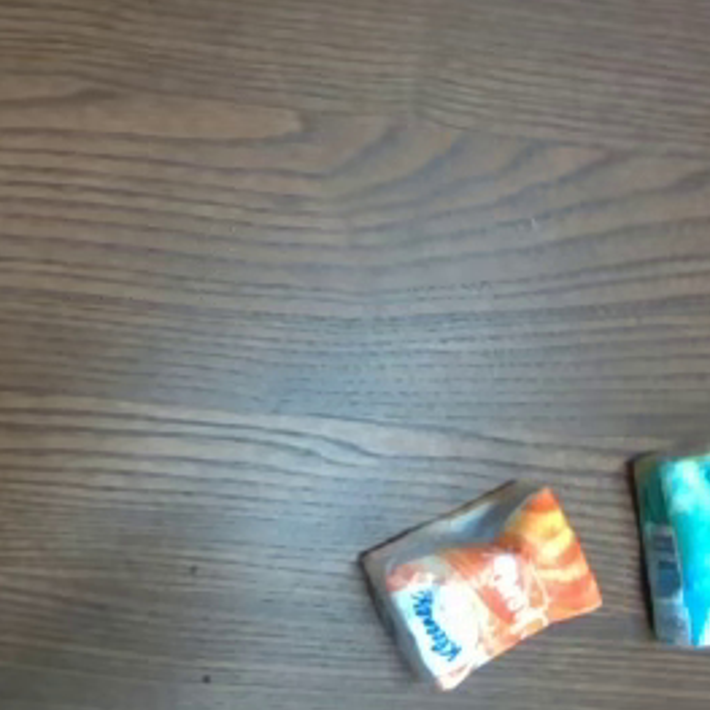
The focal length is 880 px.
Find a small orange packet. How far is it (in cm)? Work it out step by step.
Location: (484, 576)
Edge pixels: (390, 630), (576, 537)
Span in pixels = sqrt((576 - 390)^2 + (630 - 537)^2) = 208 px
Real span ≈ 7.7 cm
Distance from the camera = focal length * real span / span in pixels = 880 * 7.7 / 208 = 32.6 cm
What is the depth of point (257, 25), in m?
0.350
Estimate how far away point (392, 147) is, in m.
0.354
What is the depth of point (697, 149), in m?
0.367
